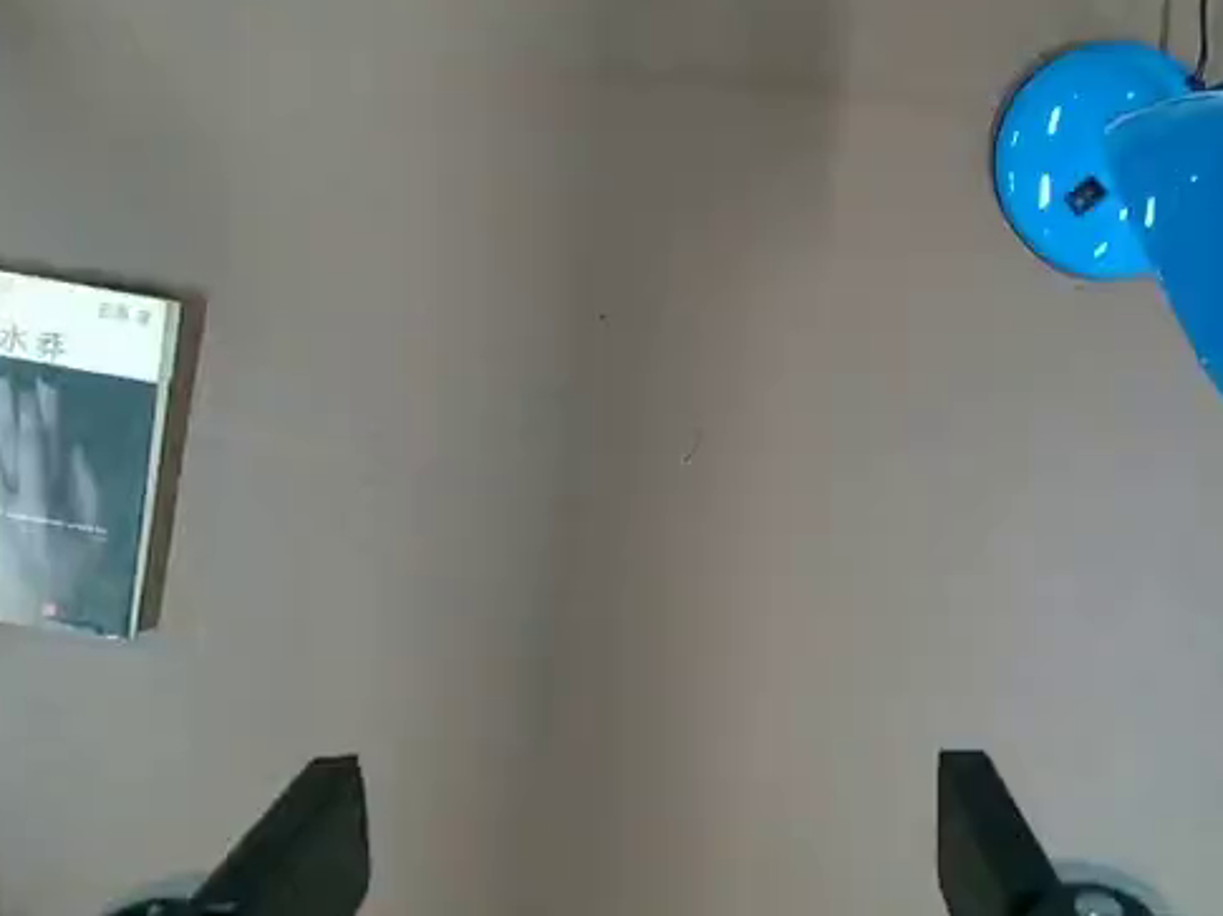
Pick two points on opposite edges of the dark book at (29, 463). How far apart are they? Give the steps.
Actual size ≈ 21.0 cm
Opposite edges: (14, 622), (48, 278)
Size in pixels = √((48 − 14)² + (622 − 278)²) = 346 px
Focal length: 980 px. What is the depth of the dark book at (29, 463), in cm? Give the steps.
Distance = focal length × actual size / size in pixels = 980 × 21.0 / 346 = 59.5 cm
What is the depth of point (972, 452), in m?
0.603
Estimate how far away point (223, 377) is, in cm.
59.4
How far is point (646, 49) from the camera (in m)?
0.585
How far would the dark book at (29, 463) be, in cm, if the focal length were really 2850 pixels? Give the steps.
Distance = focal length × actual size / size in pixels = 2850 × 21.0 / 346 = 173.0 cm
